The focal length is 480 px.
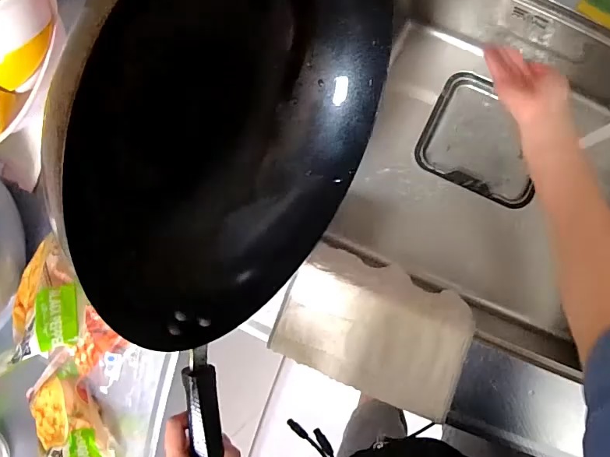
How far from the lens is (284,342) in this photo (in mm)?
558

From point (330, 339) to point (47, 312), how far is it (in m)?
0.35

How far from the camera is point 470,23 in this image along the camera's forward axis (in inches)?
25.20

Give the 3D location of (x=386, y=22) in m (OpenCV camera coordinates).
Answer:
(0.067, -0.195, 0.422)

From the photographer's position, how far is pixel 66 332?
52.6cm

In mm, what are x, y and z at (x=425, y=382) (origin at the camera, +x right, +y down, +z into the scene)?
(130, 174, 510)

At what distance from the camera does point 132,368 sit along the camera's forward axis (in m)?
0.62

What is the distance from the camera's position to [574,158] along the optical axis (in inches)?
15.01

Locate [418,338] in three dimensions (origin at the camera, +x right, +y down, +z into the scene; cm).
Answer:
(12.5, 12.4, 51.9)

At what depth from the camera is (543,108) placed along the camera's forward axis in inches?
16.46

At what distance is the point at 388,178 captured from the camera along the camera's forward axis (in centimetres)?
71.2

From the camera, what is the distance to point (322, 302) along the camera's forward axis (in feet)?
1.79

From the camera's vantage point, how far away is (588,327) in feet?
1.07
